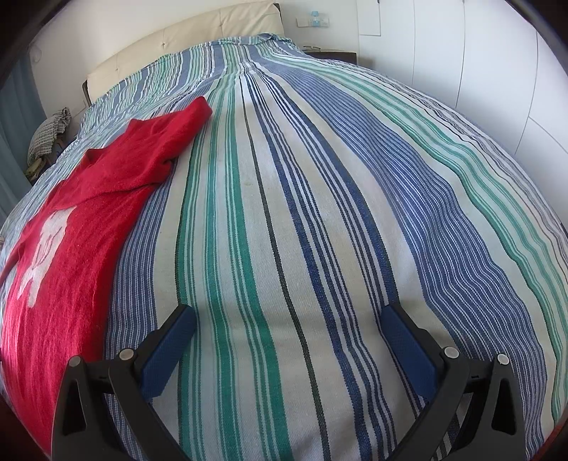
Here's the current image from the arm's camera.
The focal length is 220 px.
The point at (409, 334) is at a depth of 2.6 in.
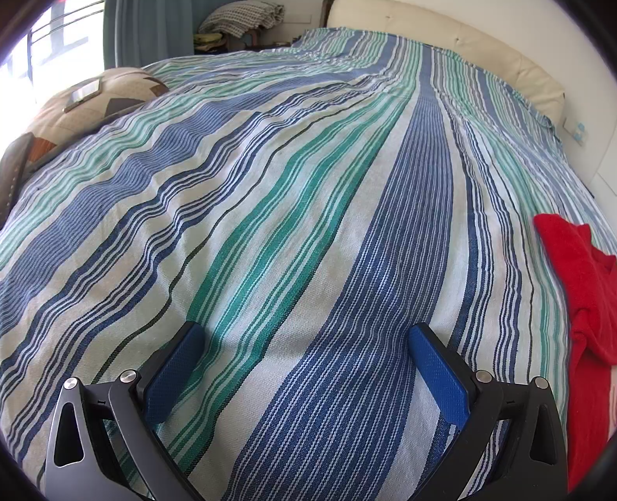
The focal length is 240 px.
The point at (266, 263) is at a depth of 4.1 in.
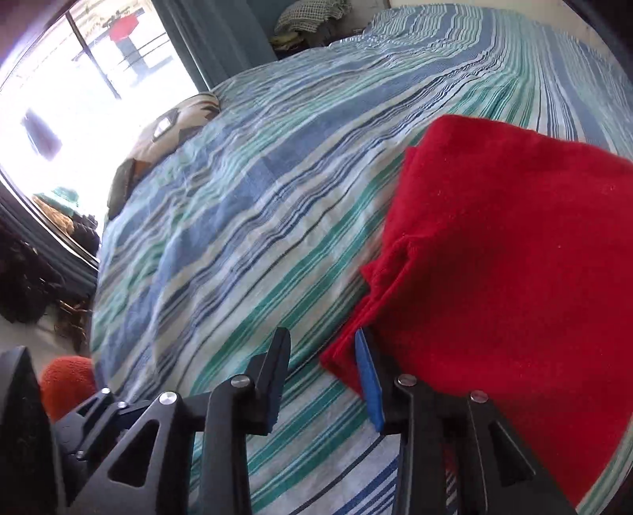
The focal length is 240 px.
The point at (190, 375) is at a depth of 5.2 in.
